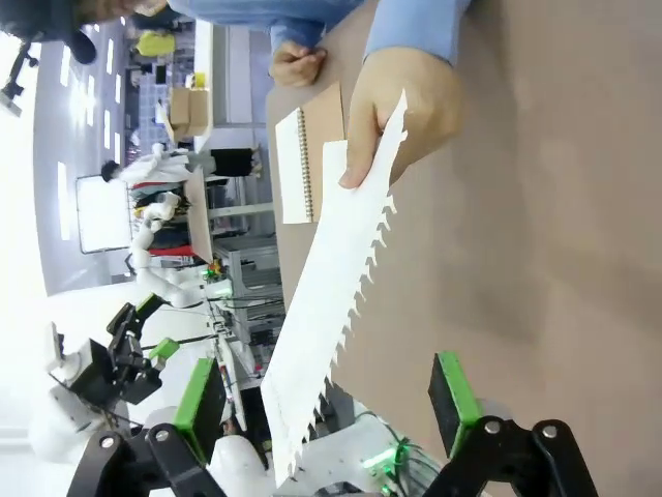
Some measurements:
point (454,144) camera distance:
0.33 m
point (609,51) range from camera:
0.17 m
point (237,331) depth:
2.52 m
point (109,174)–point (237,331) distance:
2.20 m
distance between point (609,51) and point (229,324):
2.69 m
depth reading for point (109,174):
3.25 m
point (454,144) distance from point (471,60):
0.08 m
